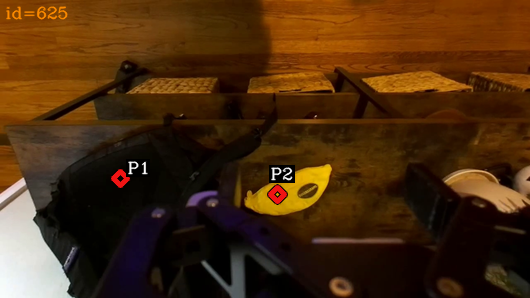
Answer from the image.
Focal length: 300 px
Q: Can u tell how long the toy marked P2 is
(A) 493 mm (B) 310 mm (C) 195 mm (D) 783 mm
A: C
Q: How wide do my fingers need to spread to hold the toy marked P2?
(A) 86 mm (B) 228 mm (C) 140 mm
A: A
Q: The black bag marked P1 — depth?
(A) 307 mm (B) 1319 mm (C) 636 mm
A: C
